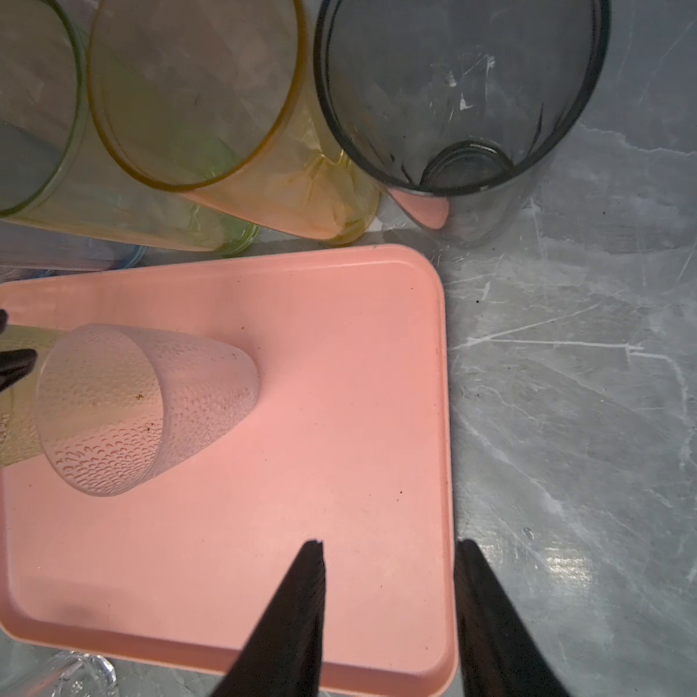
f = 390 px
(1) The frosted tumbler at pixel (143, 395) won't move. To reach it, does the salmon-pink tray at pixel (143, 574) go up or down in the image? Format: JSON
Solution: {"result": "up"}
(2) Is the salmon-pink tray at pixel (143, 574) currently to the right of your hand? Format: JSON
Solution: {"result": false}
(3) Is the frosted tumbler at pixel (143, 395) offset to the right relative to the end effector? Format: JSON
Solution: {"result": false}
